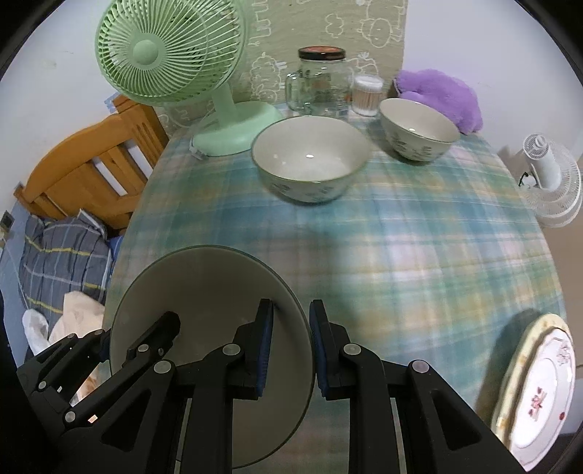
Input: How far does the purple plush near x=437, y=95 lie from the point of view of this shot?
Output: Approx. 28.4 centimetres
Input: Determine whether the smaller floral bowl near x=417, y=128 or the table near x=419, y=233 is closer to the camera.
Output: The table
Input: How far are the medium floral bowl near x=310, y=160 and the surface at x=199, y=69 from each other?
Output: Approx. 17.8 centimetres
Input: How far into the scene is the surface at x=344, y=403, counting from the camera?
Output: Approx. 15.6 centimetres
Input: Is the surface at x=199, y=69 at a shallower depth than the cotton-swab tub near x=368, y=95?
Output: Yes
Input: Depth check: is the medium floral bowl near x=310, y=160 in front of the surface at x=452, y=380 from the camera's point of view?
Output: No
